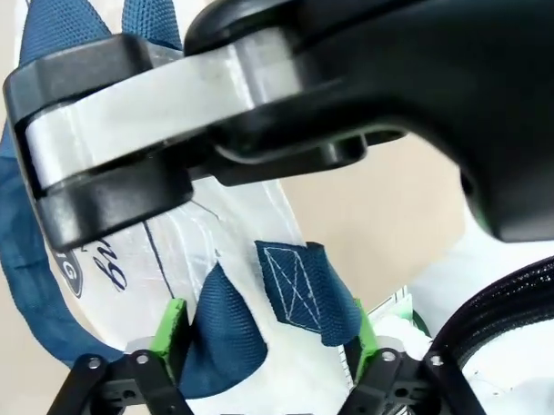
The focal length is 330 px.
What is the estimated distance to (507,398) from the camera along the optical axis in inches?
17.37

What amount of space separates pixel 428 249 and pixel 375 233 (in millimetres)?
173

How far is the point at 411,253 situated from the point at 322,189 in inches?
9.93

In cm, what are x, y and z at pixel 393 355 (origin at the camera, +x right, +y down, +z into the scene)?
(3.9, 4.9, 9.7)

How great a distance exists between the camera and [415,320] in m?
0.841

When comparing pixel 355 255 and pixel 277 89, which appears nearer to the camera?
pixel 277 89

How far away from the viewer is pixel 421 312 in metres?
0.857

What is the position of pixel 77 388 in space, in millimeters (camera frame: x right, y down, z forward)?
(-60, 55, 76)

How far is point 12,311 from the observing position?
0.272m

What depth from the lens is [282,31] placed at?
0.168 ft

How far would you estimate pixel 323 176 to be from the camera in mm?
450

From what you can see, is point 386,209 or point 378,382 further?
point 386,209

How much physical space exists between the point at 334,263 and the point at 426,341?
1.230 ft

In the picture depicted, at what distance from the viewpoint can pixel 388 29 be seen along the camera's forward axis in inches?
1.70

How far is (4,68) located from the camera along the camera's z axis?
0.775 ft

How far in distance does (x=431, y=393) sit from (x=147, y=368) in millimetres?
90

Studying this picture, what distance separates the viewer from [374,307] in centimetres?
54.6

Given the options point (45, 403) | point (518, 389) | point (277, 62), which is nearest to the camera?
point (277, 62)

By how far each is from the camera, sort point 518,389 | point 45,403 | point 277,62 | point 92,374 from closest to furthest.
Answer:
point 277,62 → point 92,374 → point 45,403 → point 518,389

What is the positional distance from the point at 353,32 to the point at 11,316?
41.4 centimetres

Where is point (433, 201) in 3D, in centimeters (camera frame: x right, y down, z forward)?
(30.3, -1.3, 59.0)

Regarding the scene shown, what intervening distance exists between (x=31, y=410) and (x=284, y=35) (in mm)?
496

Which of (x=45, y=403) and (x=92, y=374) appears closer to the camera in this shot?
(x=92, y=374)
